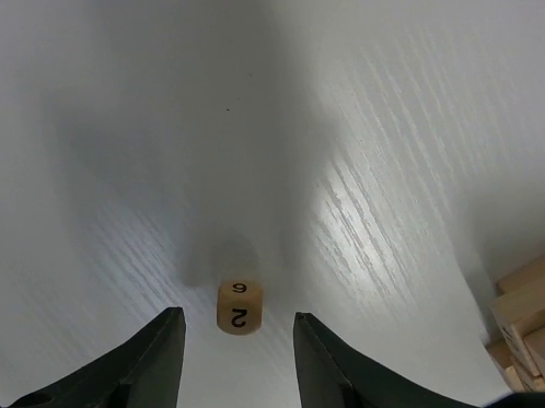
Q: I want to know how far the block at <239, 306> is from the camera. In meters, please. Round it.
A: 0.15 meters
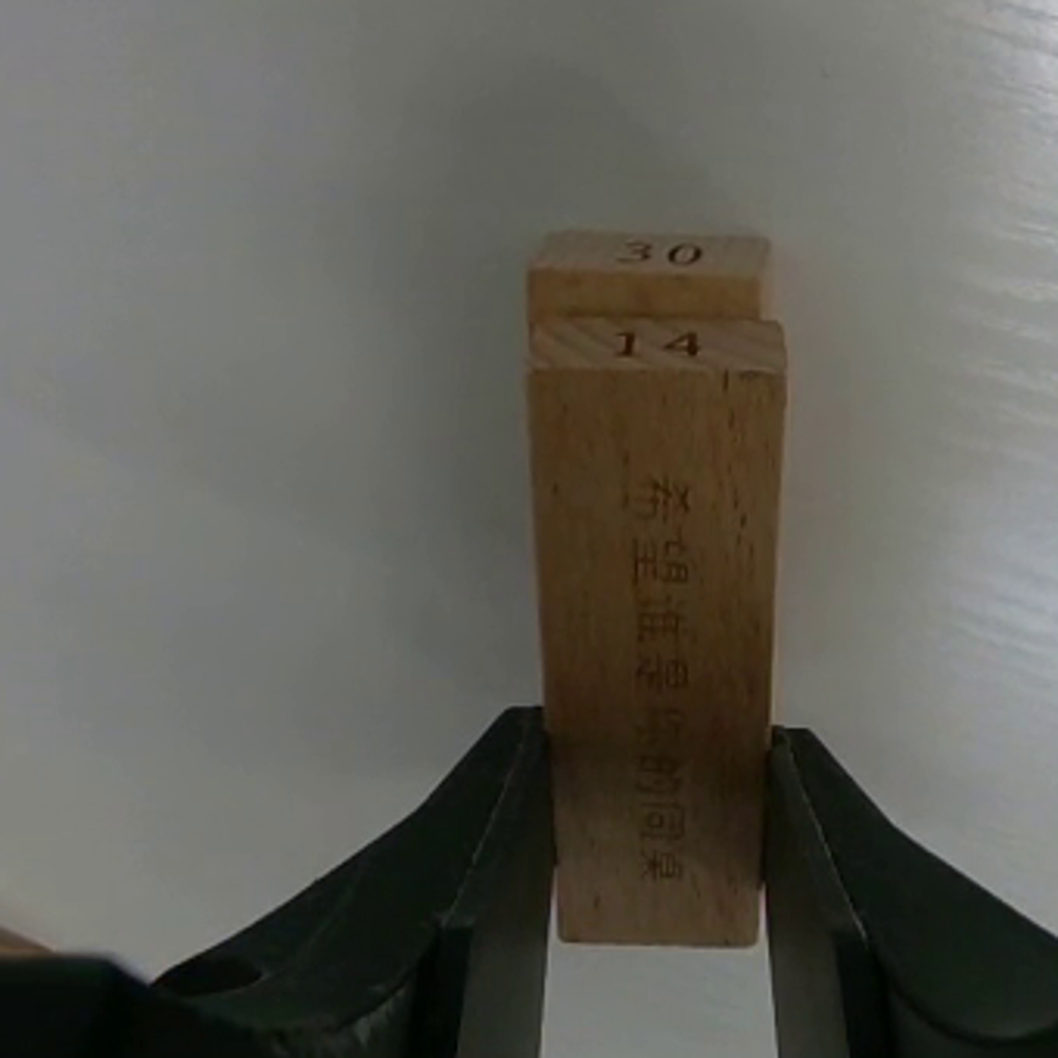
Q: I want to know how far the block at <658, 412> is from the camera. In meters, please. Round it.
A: 0.11 meters
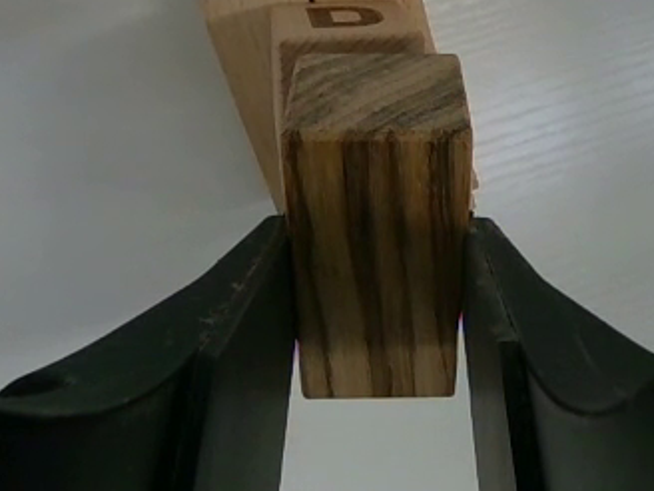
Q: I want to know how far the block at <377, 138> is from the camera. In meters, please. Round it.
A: 0.12 meters
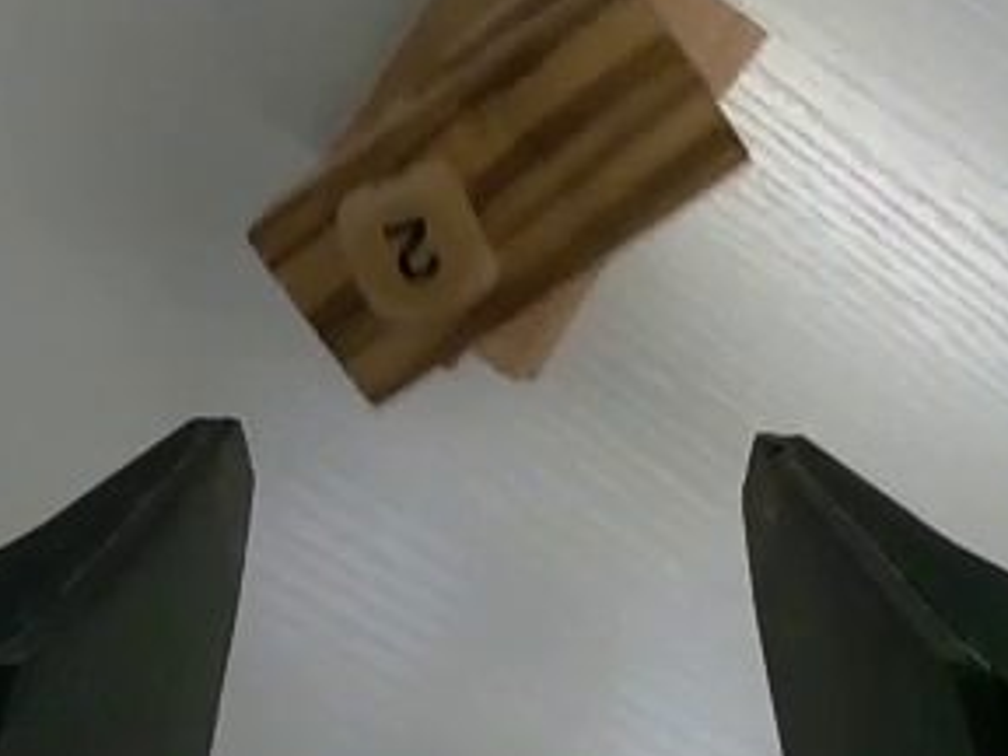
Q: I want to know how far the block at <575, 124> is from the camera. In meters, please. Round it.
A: 0.17 meters
